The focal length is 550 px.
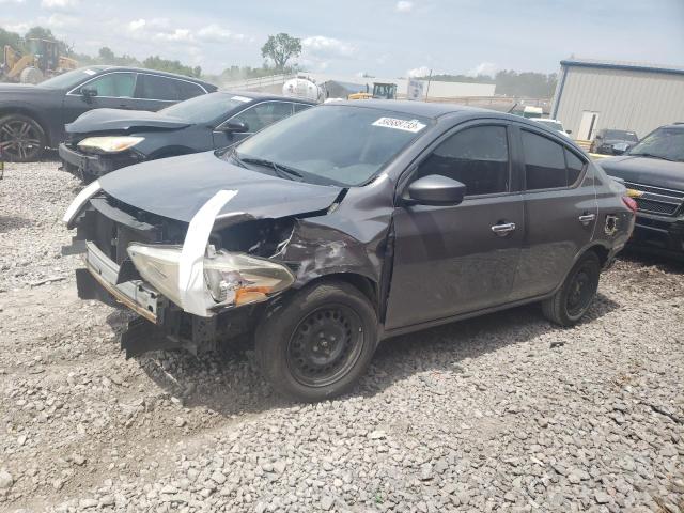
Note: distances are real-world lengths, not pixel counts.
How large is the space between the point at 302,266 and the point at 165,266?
0.72 m

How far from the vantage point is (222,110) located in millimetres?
7398

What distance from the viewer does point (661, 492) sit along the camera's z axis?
9.75 ft

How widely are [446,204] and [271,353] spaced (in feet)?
4.52

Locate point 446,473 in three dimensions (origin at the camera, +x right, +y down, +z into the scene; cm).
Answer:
(54, 113, 287)

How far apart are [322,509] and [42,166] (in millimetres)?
8958

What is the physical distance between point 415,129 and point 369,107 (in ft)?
1.99

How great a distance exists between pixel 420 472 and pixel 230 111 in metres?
5.77

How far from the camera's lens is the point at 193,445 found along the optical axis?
2.89 meters

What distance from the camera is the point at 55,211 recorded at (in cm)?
689

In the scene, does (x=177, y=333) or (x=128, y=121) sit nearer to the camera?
(x=177, y=333)

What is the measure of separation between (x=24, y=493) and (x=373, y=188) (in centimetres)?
235

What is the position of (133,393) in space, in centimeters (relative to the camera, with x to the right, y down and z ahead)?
(-123, 81, 324)

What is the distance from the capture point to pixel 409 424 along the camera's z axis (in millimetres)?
3250

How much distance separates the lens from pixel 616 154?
9219 millimetres

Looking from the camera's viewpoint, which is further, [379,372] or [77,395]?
[379,372]

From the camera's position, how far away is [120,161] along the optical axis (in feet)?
21.4

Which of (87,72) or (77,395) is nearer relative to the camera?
(77,395)

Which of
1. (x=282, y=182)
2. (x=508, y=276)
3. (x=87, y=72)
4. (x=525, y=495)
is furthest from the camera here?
(x=87, y=72)

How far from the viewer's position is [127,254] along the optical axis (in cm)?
323

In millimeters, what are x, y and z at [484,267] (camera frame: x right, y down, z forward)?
(1023, 80, 3963)

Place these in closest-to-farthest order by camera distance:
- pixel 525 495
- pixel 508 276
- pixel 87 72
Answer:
pixel 525 495
pixel 508 276
pixel 87 72

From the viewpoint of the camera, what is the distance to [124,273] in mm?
3078
